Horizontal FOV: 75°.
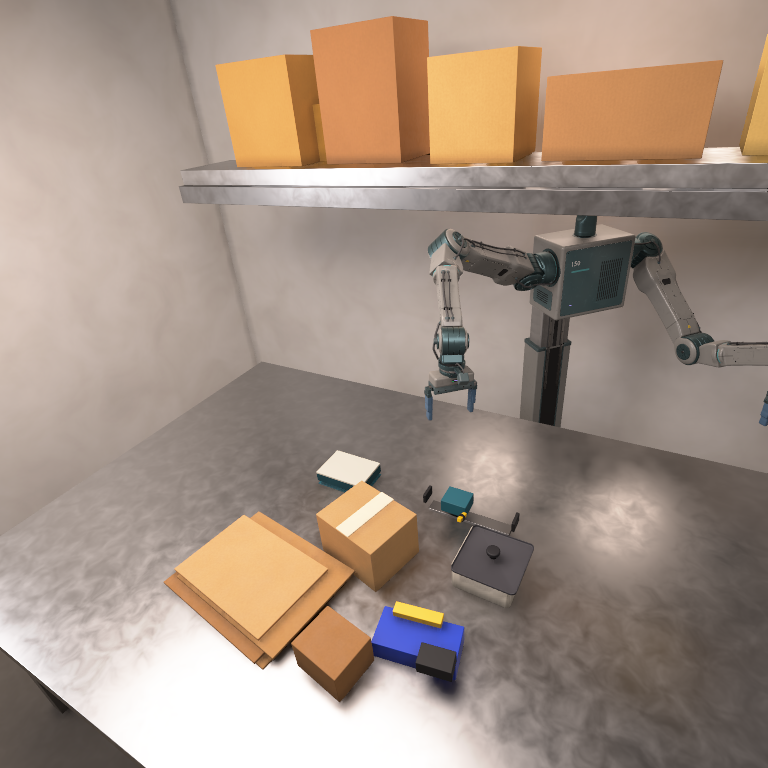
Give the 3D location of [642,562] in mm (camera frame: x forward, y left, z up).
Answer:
(1344, -700, -484)

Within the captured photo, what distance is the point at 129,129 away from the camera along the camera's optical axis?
267.3 centimetres

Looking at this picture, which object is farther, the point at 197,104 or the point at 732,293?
the point at 197,104

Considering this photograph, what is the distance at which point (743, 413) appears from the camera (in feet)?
7.54

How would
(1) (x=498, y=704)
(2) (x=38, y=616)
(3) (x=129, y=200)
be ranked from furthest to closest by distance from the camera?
(3) (x=129, y=200) > (2) (x=38, y=616) > (1) (x=498, y=704)

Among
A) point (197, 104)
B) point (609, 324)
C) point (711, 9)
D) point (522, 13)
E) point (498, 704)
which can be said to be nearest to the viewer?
point (498, 704)

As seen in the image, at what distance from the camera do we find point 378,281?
294.7 centimetres

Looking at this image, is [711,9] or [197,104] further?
[197,104]

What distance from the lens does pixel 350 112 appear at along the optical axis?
68.84 inches

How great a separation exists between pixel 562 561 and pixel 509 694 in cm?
40.5

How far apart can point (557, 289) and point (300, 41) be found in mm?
1873

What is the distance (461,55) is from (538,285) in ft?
2.61

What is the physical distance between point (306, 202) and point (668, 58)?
144.0cm

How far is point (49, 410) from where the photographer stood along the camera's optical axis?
2586mm

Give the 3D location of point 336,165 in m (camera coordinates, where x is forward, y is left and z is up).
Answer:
(1.840, 0.176, 0.810)

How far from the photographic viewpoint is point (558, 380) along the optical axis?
2.20 m

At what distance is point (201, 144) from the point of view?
307.8 cm

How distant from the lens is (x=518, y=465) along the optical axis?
172.1cm

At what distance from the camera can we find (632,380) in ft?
8.14

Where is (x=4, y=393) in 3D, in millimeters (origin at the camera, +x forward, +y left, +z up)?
(2389, 1827, -46)

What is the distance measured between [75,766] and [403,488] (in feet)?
4.86

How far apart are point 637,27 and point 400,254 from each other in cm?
140.3
